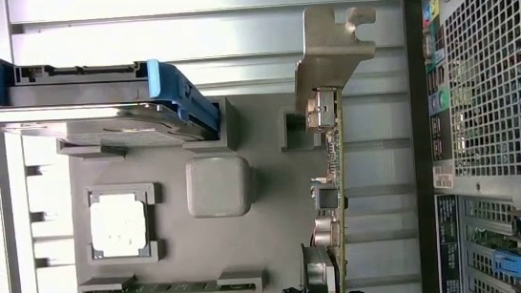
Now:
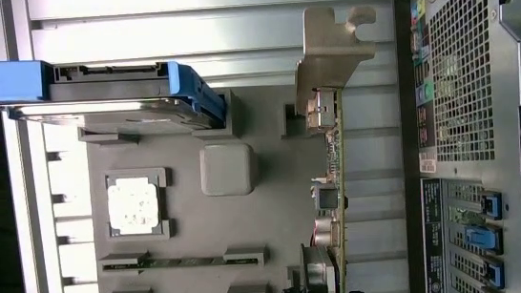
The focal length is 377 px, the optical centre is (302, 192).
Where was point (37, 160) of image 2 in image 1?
[15, 175]
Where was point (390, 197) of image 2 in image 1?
[401, 214]
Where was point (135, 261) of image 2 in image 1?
[120, 286]
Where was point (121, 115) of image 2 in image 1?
[96, 123]
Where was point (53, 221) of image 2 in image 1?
[32, 242]
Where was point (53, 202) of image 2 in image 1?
[32, 221]
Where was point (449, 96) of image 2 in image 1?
[470, 104]
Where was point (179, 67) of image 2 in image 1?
[160, 66]
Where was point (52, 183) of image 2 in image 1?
[30, 200]
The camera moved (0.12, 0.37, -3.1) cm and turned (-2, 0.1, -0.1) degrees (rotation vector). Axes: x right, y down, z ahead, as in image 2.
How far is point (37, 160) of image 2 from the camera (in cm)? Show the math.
Match in image 1: (15, 175)
Lens distortion: small
With the camera's turn undone = (15, 175) rotated by (2, -0.1, 0.1) degrees = (13, 161)
Disparity in x = 13 - 37 = -24 px
Pixels from centre = 13 - 302 = -289 px
Depth = (focal length * move right - pixels from centre * move ahead) / disparity = (377 * 0.12 - (-289) * (-3.1)) / (-24) = (45.24 - 895.9) / (-24) = -850.66 / (-24) = 35.4 cm
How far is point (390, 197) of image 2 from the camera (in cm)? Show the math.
Match in image 1: (401, 214)
Lens distortion: small
With the camera's turn undone = (401, 214) rotated by (2, -0.1, 0.1) degrees = (400, 201)
Disparity in x = 400 - 390 = 10 px
Pixels from centre = 400 - 302 = 98 px
Depth = (focal length * move right - pixels from centre * move ahead) / disparity = (377 * 0.12 - 98 * (-3.1)) / 10 = (45.24 - (-303.8)) / 10 = 349.04 / 10 = 34.9 cm
